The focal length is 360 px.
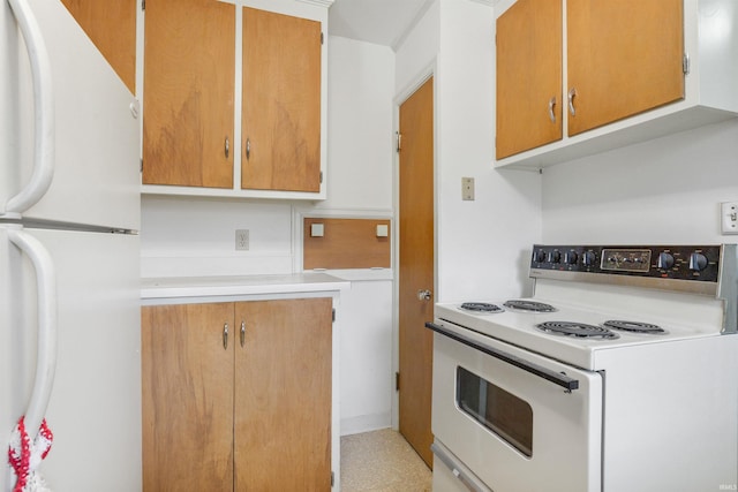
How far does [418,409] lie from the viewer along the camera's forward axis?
2.04m

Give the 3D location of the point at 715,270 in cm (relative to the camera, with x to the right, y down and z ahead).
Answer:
(102, 7, 106)

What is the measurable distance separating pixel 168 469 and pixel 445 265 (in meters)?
1.41

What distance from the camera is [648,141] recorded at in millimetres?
1382

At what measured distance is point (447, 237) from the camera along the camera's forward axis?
1.77m

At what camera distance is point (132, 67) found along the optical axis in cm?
155

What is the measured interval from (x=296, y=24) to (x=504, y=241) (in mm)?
1496

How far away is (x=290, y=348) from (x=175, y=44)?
143 cm

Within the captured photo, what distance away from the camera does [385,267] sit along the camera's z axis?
2305 mm

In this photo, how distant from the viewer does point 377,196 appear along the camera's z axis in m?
2.30

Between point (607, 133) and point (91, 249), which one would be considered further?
point (607, 133)

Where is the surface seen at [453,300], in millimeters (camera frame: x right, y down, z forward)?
(418, 267, 1782)

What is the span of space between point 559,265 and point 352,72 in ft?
5.42

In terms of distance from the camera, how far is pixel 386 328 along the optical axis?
2.33 meters

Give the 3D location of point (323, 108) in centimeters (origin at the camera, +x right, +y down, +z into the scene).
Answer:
(-23, -69, 182)

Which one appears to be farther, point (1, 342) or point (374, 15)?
point (374, 15)

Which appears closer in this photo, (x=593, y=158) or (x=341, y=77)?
(x=593, y=158)

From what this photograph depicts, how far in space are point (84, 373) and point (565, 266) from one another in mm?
1687

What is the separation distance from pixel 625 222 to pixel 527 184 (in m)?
0.53

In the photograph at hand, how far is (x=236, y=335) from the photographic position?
1.46 m

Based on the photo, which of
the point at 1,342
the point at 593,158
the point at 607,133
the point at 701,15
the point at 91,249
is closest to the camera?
the point at 1,342

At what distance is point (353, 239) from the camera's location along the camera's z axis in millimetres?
2223

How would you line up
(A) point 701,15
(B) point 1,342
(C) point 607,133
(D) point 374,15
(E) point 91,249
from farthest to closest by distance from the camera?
(D) point 374,15, (C) point 607,133, (A) point 701,15, (E) point 91,249, (B) point 1,342
